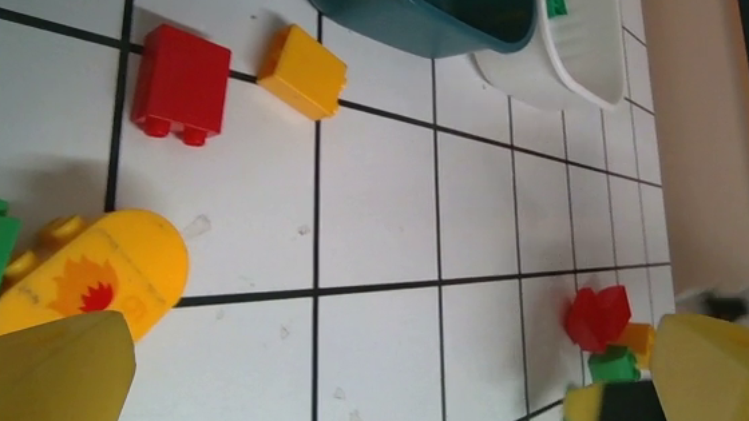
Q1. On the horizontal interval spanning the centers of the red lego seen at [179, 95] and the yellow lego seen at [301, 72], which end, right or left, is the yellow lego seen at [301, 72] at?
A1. right

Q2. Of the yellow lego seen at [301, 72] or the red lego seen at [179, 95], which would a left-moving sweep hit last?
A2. the red lego

